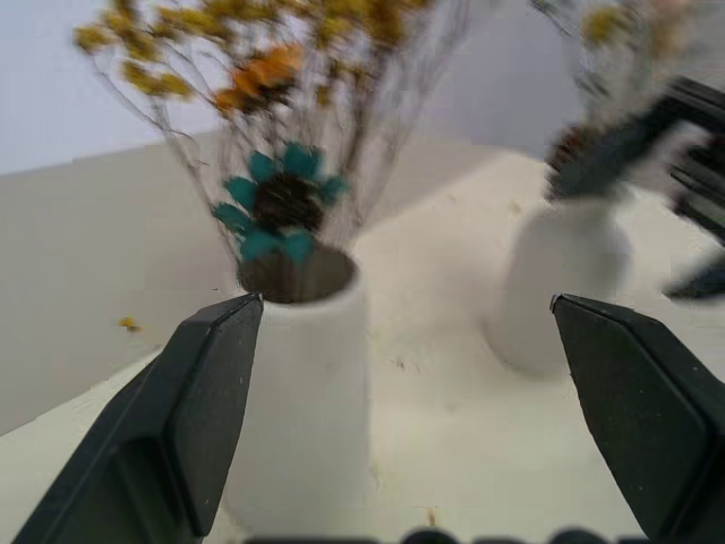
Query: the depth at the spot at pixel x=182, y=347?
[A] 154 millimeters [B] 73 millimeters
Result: [B]
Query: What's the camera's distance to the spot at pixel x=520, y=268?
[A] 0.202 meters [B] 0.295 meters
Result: [B]
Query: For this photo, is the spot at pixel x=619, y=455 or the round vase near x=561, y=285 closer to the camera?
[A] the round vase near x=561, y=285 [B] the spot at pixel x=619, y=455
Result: [B]
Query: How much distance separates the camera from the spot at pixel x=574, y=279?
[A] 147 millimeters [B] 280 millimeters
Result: [B]
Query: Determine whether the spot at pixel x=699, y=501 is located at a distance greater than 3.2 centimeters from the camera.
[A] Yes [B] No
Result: [A]
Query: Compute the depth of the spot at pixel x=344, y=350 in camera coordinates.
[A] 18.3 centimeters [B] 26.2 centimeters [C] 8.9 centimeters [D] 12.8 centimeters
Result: [A]
